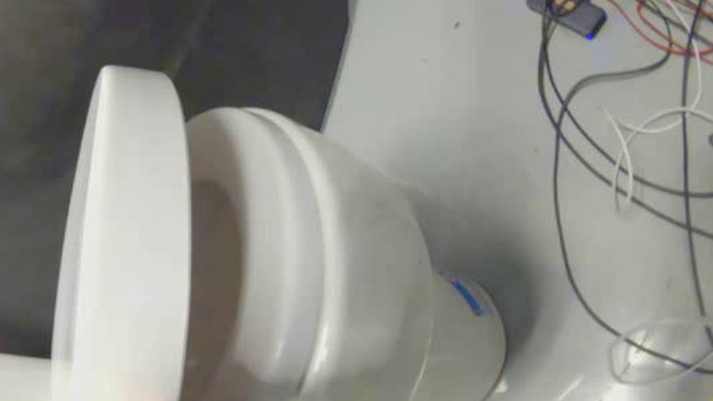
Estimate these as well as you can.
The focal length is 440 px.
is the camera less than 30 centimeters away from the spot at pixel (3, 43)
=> no
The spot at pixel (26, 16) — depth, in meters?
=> 0.453 meters
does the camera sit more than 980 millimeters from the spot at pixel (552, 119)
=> no
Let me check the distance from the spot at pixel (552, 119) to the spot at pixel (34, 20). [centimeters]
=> 71.9 centimeters
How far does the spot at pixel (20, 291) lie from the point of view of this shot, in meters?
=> 0.542 meters
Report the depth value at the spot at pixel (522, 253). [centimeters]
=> 50.6 centimeters
